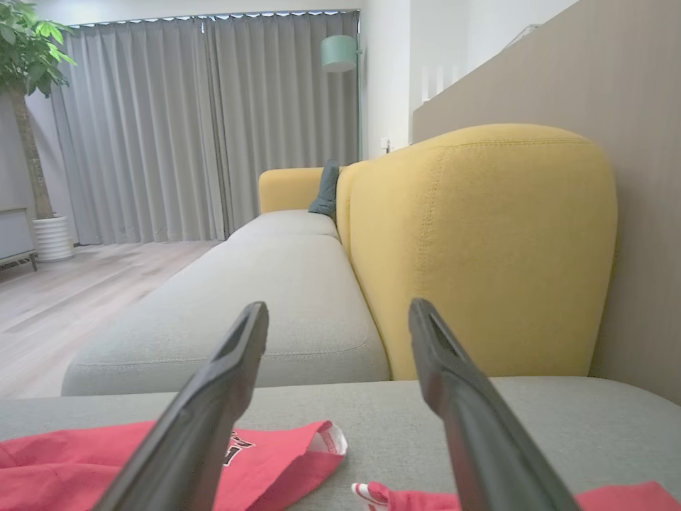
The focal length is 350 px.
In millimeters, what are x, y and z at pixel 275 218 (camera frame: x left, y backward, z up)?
(409, -2218, 227)

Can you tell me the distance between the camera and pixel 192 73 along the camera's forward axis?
3411mm

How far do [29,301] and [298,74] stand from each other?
9.529ft

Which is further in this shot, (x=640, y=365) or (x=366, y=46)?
(x=366, y=46)

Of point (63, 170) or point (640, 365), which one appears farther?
point (63, 170)

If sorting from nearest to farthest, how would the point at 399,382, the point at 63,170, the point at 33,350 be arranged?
the point at 399,382 < the point at 33,350 < the point at 63,170

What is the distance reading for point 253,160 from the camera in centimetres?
362.1

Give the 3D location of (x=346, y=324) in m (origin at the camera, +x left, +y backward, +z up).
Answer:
(-0.011, -0.647, -0.130)

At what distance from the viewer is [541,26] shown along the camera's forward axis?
71.5cm

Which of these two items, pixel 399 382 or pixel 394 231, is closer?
pixel 399 382

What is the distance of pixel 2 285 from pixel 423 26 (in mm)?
2974

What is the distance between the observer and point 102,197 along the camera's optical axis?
356.7 centimetres

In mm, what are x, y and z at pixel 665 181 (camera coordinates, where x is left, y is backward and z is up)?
(-425, -458, 97)

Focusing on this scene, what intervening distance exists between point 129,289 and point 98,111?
2354 mm

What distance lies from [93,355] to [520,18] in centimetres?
160.7

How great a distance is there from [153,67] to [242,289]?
354.1cm

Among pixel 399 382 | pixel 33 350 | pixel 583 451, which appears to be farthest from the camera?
pixel 33 350

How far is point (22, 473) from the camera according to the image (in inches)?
8.23

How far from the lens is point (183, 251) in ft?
10.215

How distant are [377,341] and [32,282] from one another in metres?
2.746

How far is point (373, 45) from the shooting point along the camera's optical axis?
2.723m

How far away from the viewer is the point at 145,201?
3604 mm

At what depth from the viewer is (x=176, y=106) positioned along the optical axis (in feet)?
11.335
